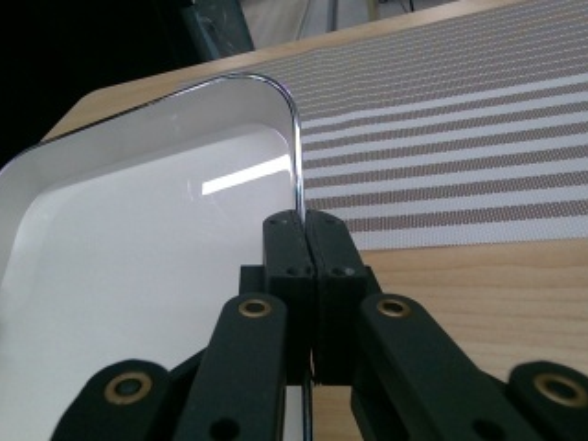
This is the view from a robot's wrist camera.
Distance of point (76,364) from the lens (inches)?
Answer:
Roughly 5.9 in from the viewpoint.
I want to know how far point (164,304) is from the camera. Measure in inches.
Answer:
The camera is 5.9 in from point (164,304).
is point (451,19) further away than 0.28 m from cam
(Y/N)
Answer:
Y
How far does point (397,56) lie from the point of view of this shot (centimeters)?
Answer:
Depth: 38.5 cm.
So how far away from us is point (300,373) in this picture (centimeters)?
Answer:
I'd estimate 8.2 cm.
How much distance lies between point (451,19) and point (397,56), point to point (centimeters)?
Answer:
It's about 8.0 cm.
